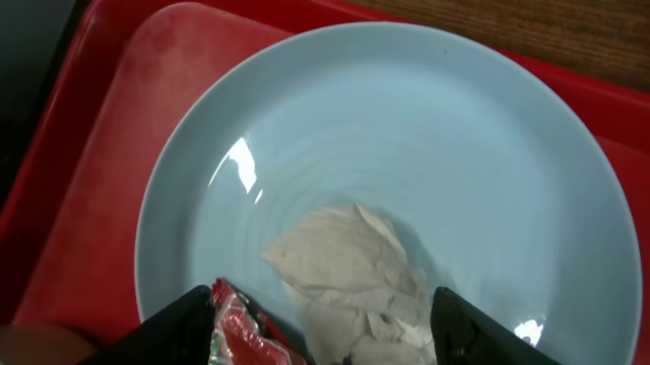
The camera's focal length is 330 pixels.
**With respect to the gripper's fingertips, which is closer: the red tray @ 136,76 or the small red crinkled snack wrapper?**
The small red crinkled snack wrapper

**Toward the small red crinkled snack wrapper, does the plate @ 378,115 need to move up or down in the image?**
Down

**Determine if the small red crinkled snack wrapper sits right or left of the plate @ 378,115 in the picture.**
Left

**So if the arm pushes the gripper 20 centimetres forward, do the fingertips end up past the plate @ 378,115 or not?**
Yes

